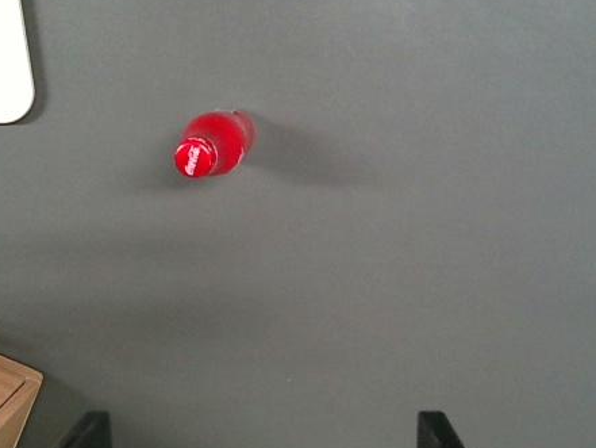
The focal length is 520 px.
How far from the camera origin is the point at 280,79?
0.535 m

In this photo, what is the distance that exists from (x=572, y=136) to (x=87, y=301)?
56.3 cm

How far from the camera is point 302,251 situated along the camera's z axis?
1.907 feet

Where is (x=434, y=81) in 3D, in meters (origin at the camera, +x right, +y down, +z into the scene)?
(0.139, -0.145, 0.538)

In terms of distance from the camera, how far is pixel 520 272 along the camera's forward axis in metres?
0.592

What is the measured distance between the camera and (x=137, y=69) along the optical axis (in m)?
0.529

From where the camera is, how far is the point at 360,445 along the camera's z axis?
647 mm

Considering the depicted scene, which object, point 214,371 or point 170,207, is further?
point 214,371

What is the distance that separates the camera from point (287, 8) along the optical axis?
0.518m

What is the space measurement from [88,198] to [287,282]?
0.236 m

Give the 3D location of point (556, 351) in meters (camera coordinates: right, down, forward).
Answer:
(0.308, 0.152, 0.618)

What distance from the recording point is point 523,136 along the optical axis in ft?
1.814

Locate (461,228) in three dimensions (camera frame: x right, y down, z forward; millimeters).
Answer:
(180, 5, 578)

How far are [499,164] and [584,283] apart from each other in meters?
0.178

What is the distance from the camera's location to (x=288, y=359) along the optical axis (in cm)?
61.5

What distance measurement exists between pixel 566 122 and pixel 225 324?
43.2cm

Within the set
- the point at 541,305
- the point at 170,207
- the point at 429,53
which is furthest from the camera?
the point at 541,305

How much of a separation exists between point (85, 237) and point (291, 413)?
0.320 m

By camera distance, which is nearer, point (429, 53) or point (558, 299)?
point (429, 53)

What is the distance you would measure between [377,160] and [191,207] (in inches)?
8.14

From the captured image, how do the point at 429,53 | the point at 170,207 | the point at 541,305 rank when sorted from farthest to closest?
the point at 541,305 > the point at 170,207 > the point at 429,53

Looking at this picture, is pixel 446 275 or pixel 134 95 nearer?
pixel 134 95

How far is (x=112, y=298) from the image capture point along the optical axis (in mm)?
590
